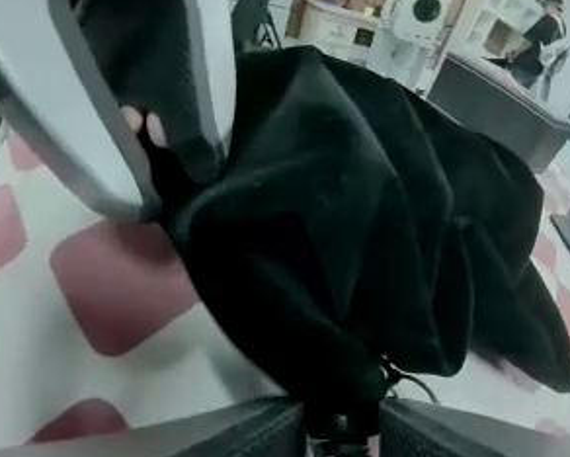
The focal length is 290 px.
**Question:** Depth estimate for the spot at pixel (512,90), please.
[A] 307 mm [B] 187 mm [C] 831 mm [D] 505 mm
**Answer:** [A]

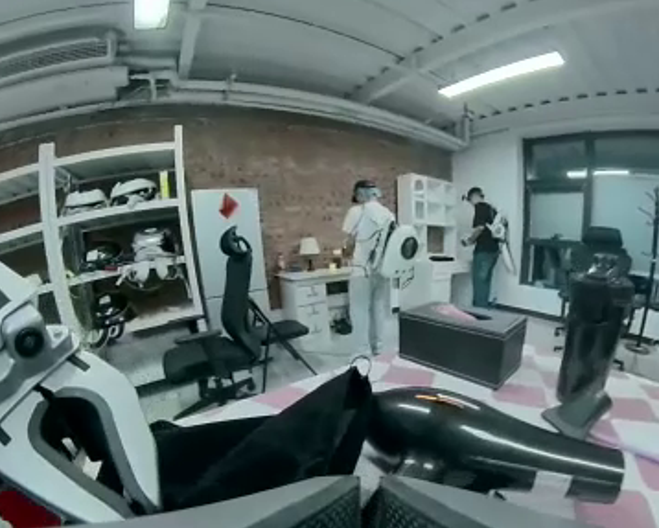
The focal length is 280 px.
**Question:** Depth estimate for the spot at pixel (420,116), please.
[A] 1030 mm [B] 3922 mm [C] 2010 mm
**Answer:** [B]

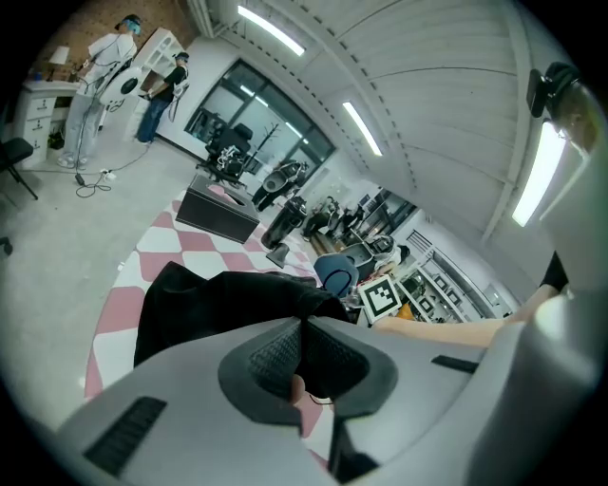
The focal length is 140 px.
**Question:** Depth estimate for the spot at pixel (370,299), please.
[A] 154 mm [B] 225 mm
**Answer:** [B]

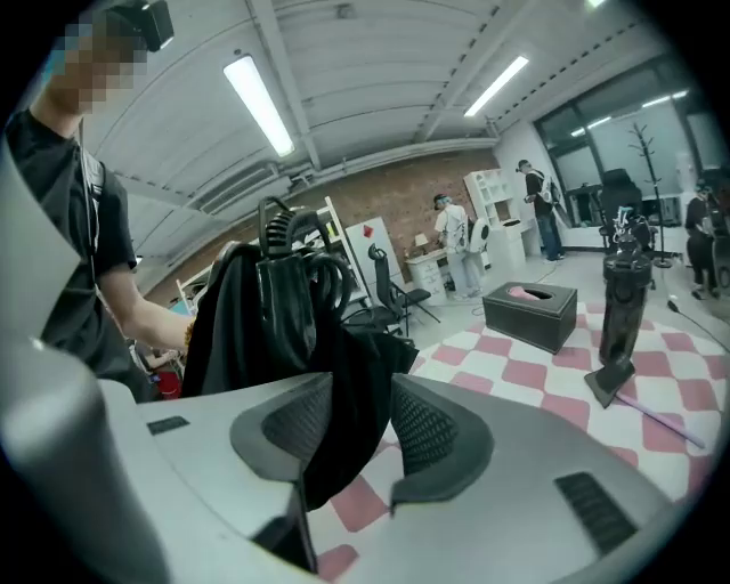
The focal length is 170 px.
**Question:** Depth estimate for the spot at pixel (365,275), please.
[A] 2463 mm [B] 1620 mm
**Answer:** [A]

